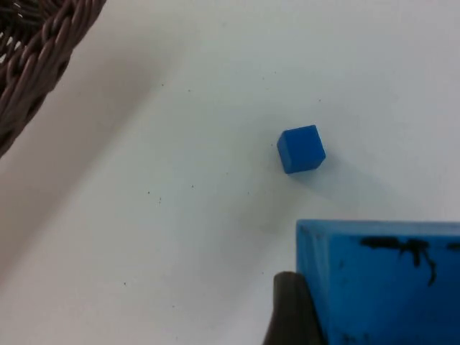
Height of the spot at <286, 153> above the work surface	0.023 metres
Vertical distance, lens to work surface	0.351 metres
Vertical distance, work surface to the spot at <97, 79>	0.000 metres
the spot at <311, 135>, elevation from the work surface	0.030 metres
